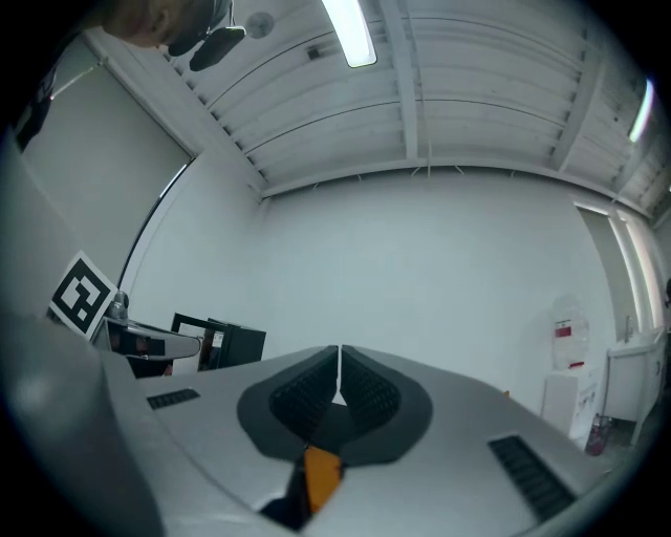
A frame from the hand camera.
Depth comparison between the point at (314,200) and the point at (342,259): which is farther?
the point at (314,200)

Looking at this photo, what's the depth of the point at (342,415)?
~75.7 centimetres

Is the camera more than 40 centimetres away from the point at (360,328)? Write 1 for yes and 0 for no.
1

What's the depth to the point at (452,188)?
~119.2 centimetres

I'd like the distance from the camera to the point at (380,301).
~104.0 centimetres

